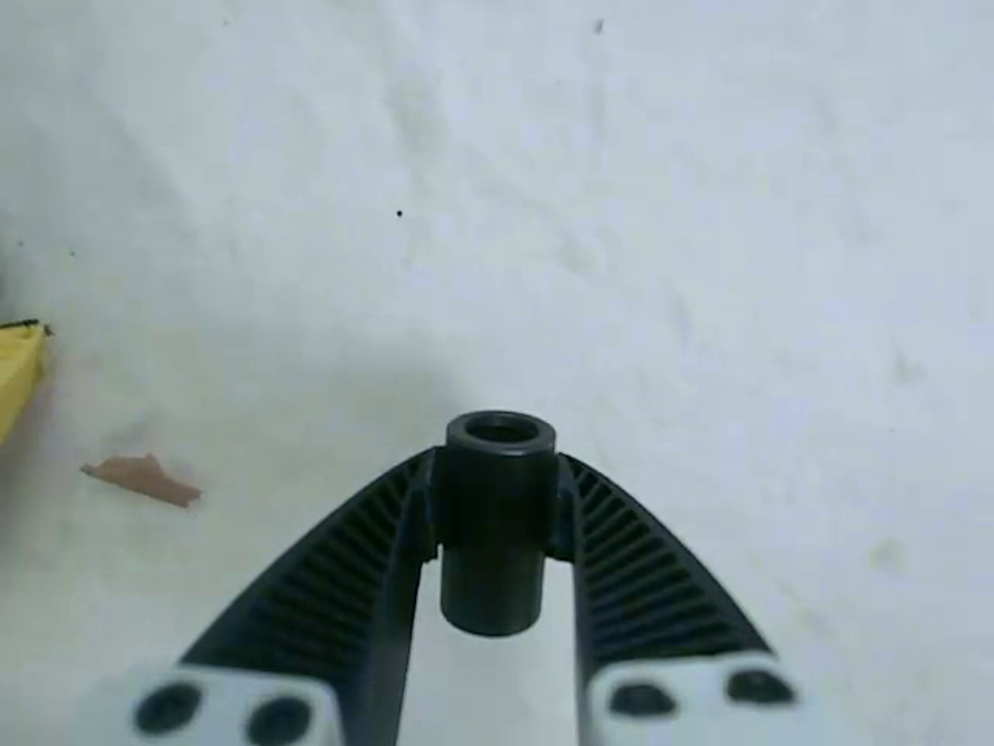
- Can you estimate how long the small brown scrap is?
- approximately 2.2 centimeters
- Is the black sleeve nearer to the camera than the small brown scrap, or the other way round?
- the black sleeve
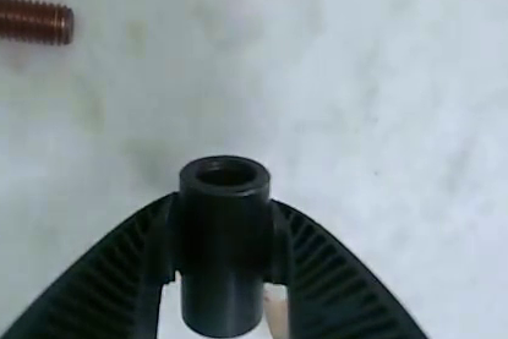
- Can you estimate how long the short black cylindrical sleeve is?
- approximately 4.2 centimeters
